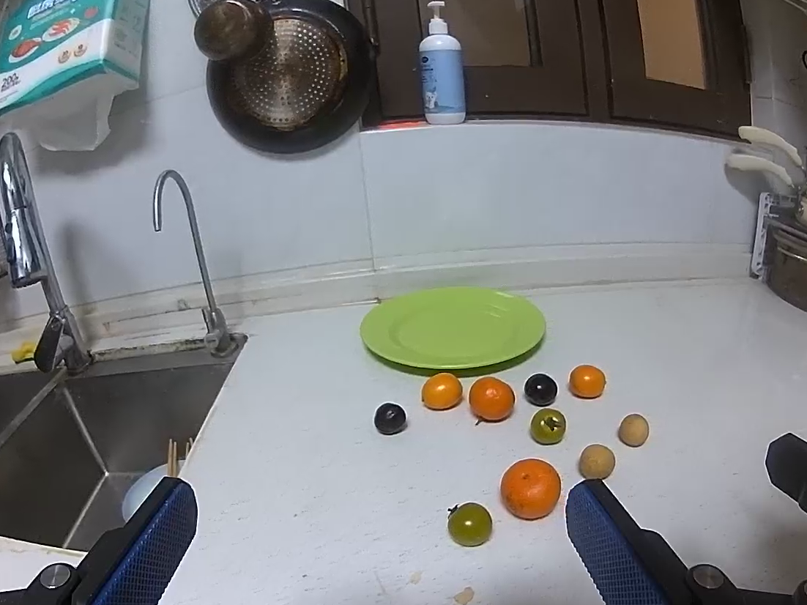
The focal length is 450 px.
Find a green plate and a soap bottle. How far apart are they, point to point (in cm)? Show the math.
Green plate: at (453, 327), depth: about 54.0 cm
Soap bottle: at (441, 59), depth: about 50.8 cm
Offset across the image: about 36.3 cm
Depth offset = 54.0 - 50.8 = 3.2 cm
Distance = sqrt(offset across the image^2 + depth offset^2) = sqrt(36.3^2 + 3.2^2) = 36.4 cm
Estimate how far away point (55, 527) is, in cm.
50.2
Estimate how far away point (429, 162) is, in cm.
57.6
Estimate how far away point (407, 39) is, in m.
0.544
